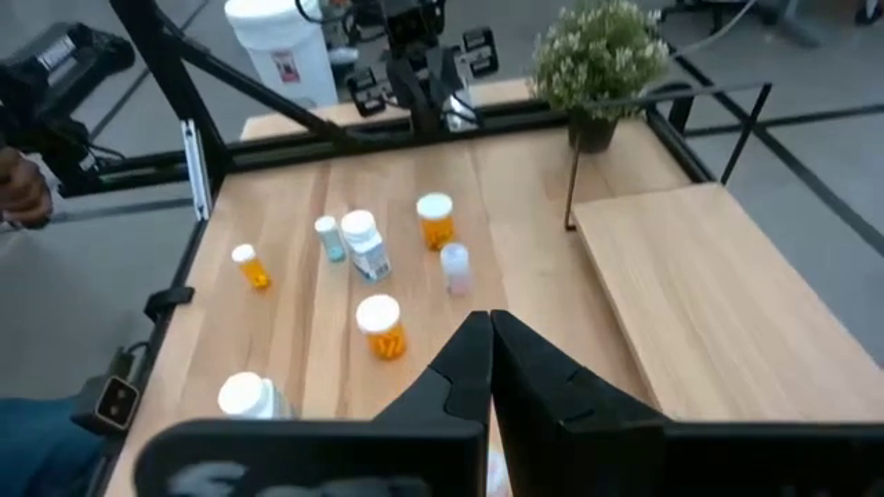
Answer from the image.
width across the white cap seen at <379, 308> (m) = 0.04
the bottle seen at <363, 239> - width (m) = 0.04
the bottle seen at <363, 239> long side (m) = 0.09
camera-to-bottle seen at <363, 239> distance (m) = 0.52
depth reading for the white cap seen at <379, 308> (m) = 0.46
